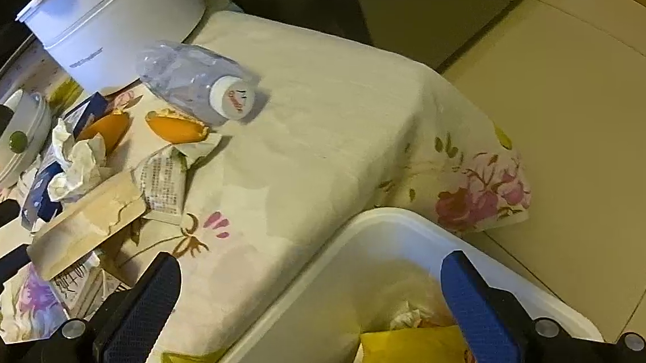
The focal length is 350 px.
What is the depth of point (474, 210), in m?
0.350
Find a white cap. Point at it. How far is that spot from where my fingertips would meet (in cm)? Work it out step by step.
Where the fingertips would meet: at (315, 259), depth ≈ 12.9 cm
White cap: at (232, 98), depth ≈ 25.4 cm
Forward = object depth − fingertip depth = 25.4 − 12.9 = 12.5 cm
Right of the fingertips ≈ -6.1 cm
Down from the fingertips ≈ -8.5 cm
Straight-line distance = √(forward² + right² + down²) = √(12.5² + (-6.1)² + (-8.5)²) = 16.3 cm
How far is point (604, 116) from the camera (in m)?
0.474
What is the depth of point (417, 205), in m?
0.309
